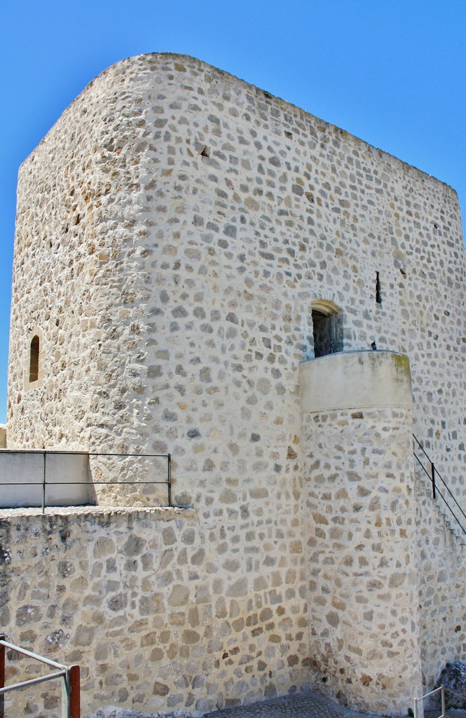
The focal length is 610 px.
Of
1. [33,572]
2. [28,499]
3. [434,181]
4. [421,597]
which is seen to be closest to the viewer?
[33,572]

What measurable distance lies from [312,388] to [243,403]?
100 cm

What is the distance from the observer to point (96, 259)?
7.25 metres

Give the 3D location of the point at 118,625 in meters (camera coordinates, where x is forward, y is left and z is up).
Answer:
(5.74, 1.07, -2.50)

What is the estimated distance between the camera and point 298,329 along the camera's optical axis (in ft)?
26.2

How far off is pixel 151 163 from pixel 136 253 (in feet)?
3.62

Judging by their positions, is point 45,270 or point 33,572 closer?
point 33,572

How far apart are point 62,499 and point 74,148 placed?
455cm

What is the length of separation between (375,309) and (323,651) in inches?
189

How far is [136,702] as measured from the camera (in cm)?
575

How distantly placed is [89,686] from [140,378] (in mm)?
2970

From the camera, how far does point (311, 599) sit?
23.8 ft

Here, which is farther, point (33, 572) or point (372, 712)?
point (372, 712)

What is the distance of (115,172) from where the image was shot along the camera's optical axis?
725 cm

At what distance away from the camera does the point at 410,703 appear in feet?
22.0

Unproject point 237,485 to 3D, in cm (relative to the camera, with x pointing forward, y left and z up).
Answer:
(692, -6, -143)

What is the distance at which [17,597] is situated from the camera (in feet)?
17.1

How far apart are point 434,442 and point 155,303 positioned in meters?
5.27

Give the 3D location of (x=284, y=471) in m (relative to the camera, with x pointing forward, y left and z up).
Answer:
(7.43, -0.63, -1.37)

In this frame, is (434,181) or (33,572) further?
(434,181)

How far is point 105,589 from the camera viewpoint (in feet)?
18.8

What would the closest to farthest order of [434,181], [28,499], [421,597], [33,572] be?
[33,572]
[28,499]
[421,597]
[434,181]

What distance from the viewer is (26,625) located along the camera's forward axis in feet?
17.1
